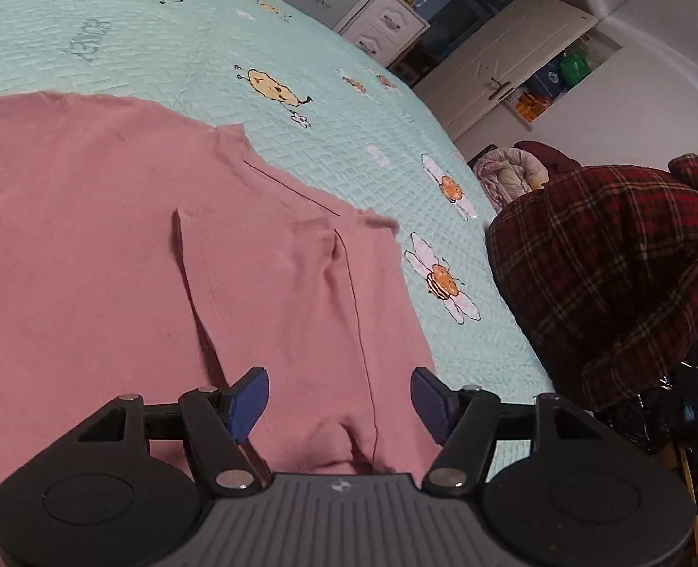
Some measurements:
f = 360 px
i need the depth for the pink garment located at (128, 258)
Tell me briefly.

About 185 mm.

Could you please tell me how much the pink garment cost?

I'm sorry, but the photo can't show what the pink garment cost.

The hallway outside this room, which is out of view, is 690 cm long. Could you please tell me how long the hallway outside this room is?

The hallway outside this room is 690 cm long.

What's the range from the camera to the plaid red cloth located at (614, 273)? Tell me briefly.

That's 505 mm.

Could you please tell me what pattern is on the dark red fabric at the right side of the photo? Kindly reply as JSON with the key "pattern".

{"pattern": "plaid"}

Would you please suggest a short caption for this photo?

Robot gripper above laid-out clothing

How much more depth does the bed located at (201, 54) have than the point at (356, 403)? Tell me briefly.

By about 129 mm.

